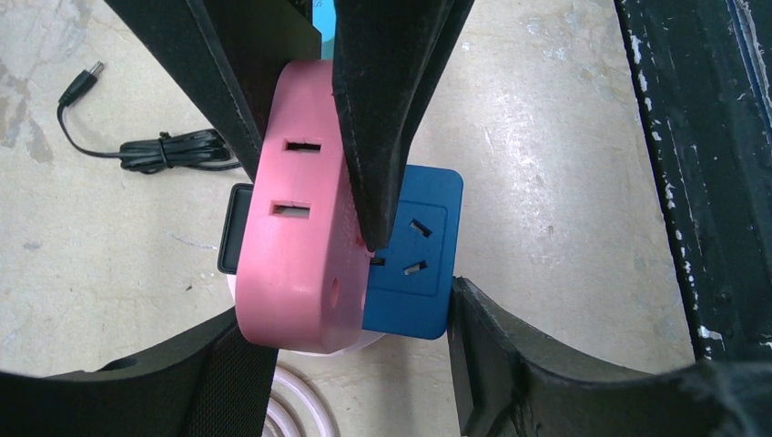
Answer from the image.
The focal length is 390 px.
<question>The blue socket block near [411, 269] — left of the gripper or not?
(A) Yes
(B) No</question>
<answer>(B) No</answer>
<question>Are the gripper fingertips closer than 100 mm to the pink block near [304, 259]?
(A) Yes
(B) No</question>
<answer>(A) Yes</answer>
